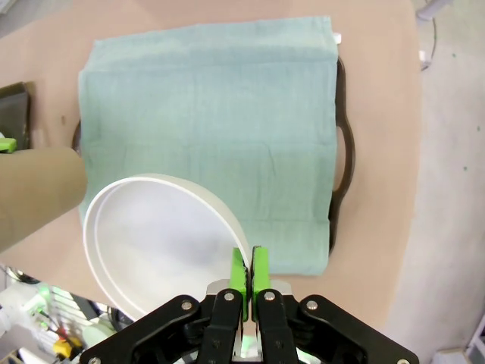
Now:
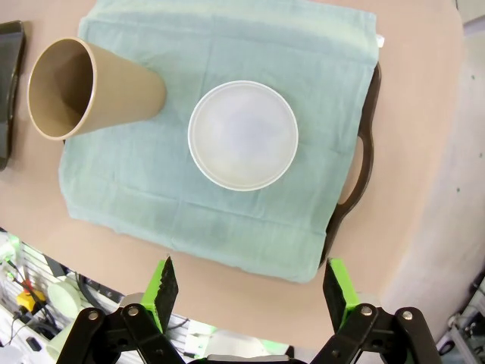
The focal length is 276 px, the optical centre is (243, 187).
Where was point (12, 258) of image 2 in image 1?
[44, 308]
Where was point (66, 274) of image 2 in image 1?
[98, 315]
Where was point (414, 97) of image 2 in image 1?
[381, 79]
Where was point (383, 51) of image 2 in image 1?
[341, 47]
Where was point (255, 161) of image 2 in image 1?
[251, 167]
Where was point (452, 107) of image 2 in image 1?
[420, 79]
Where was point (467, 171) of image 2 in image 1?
[470, 147]
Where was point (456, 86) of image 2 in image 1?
[419, 60]
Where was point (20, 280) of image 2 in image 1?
[55, 329]
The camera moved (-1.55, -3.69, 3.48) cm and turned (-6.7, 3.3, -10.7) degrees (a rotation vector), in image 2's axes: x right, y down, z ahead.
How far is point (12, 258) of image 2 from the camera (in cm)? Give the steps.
Same point in image 1: (44, 308)
Lens distortion: too large to triangulate
Estimated depth ~ 63.6 cm
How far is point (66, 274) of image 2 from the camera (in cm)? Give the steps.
Same point in image 1: (98, 315)
Lens distortion: too large to triangulate
Estimated depth ~ 63.3 cm
